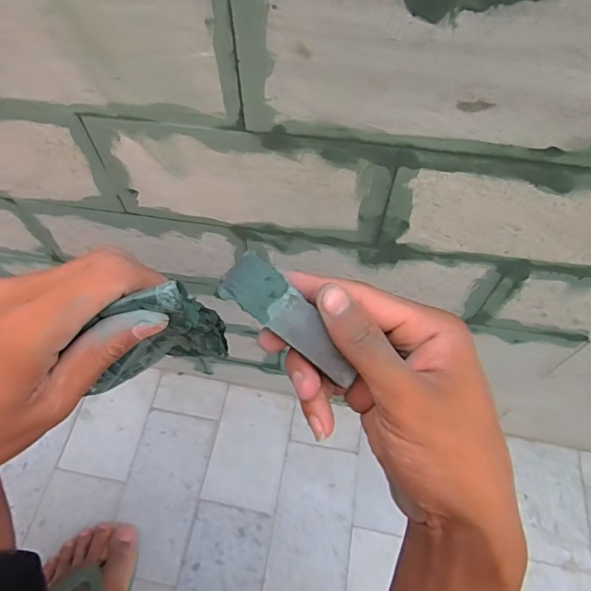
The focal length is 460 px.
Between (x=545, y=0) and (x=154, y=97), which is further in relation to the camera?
(x=154, y=97)

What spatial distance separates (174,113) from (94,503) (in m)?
0.556

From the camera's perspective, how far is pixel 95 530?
23.08 inches

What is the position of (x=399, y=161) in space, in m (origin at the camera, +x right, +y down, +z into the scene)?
(0.061, -0.079, 0.270)

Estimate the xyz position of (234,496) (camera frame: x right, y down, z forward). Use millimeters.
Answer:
(-83, 269, 634)

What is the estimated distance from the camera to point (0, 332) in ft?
0.587

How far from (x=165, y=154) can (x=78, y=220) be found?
0.470ft

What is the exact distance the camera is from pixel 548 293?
1.195 feet

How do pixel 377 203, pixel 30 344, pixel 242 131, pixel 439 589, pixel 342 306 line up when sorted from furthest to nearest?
pixel 377 203 → pixel 242 131 → pixel 439 589 → pixel 342 306 → pixel 30 344

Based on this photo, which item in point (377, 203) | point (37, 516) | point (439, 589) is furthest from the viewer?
point (37, 516)

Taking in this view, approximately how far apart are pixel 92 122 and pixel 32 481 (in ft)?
1.801

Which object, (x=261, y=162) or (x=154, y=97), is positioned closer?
(x=154, y=97)

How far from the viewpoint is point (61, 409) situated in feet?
0.667

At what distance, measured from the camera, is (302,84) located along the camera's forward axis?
0.769ft

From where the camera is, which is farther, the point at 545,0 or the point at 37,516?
the point at 37,516

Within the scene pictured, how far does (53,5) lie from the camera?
0.216 metres

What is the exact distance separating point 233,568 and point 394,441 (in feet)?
1.631

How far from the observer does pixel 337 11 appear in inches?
7.83

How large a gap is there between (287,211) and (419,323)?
0.145m

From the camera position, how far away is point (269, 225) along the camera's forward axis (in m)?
0.345

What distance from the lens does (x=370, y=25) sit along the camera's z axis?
0.202 meters

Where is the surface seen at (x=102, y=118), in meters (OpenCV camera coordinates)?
(-0.121, -0.111, 0.279)

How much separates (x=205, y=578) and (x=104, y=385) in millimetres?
449
